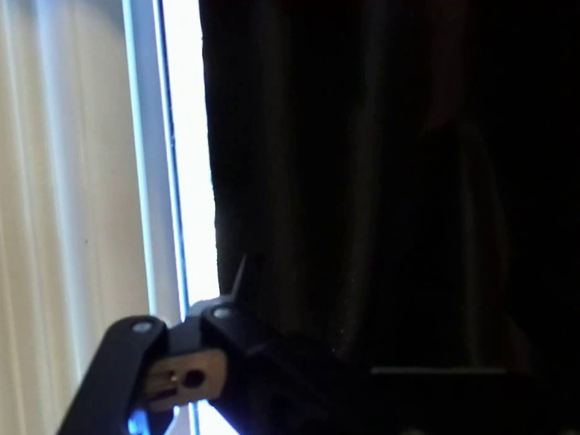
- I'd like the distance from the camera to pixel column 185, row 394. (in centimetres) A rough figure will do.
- 11 cm
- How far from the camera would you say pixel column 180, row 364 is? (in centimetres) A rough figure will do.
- 11 cm
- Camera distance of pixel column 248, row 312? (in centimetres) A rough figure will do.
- 12 cm
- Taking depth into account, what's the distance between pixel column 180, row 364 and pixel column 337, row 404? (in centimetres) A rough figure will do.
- 5 cm
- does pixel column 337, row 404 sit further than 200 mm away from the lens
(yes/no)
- No
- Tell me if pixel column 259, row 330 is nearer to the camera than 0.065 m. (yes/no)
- No
